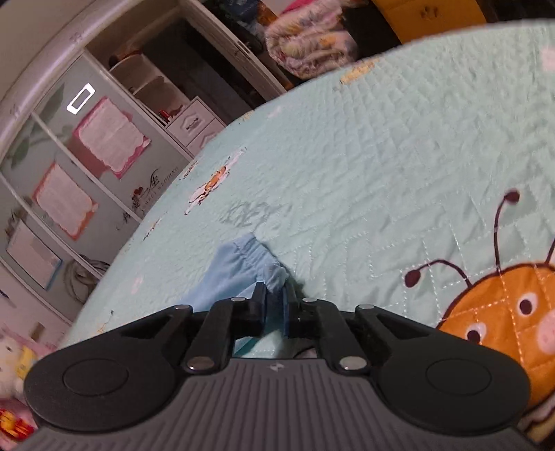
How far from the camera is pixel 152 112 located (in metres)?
1.759

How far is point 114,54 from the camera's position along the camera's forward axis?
1566 millimetres

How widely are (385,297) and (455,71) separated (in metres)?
0.207

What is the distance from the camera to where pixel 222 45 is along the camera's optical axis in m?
2.159

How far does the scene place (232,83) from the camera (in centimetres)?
341.9

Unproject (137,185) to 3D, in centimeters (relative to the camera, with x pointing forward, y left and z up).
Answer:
(185.3, 113.9, 33.2)

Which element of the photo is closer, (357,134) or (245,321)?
(245,321)

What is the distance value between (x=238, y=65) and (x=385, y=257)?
116.36 inches

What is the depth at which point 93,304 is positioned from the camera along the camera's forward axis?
2.572 ft

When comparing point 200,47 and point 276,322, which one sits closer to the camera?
point 276,322

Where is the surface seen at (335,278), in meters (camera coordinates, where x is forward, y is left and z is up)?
(0.126, -0.029, -0.026)

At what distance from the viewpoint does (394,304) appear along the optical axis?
9.3 centimetres

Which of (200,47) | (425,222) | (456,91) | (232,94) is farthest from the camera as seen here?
(232,94)

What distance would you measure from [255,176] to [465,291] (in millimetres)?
293

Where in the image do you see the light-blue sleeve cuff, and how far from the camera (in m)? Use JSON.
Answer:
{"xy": [242, 264], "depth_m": 0.180}

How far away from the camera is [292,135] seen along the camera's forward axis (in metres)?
0.337

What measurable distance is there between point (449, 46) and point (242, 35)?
7.716 feet

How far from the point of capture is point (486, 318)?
0.198 feet
